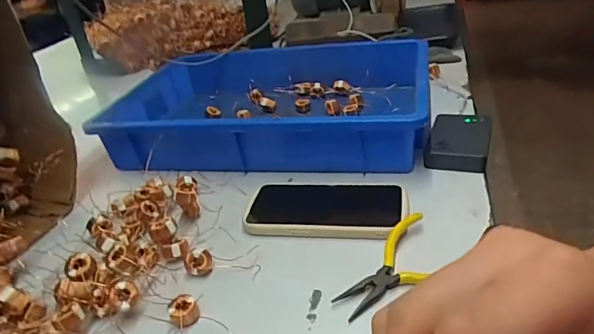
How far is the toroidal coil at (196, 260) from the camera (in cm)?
40.6
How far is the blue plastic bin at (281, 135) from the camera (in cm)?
64.0
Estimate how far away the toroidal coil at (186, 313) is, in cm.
36.0
